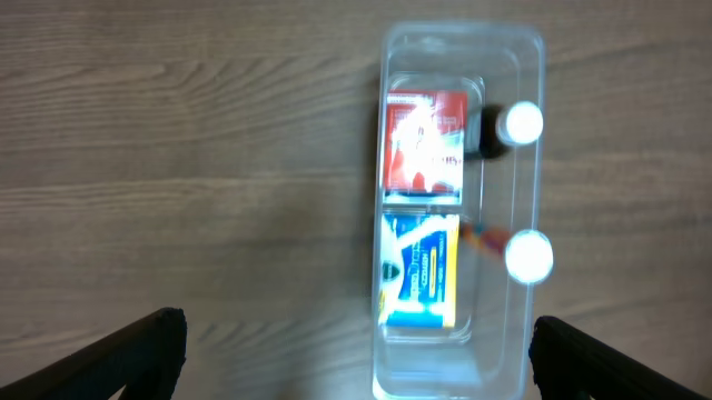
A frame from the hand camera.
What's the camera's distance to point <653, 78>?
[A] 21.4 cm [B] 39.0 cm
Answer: [B] 39.0 cm
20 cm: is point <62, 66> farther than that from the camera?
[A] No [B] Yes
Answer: [B] Yes
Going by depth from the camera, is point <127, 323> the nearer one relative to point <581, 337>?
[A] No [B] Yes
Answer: [A] No
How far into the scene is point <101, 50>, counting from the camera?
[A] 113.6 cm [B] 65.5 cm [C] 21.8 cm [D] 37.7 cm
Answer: [D] 37.7 cm
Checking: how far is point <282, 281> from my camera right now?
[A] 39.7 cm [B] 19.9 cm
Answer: [A] 39.7 cm
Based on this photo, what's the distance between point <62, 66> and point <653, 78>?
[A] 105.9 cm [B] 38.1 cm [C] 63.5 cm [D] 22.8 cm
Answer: [C] 63.5 cm
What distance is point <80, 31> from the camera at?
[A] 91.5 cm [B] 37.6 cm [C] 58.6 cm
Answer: [B] 37.6 cm
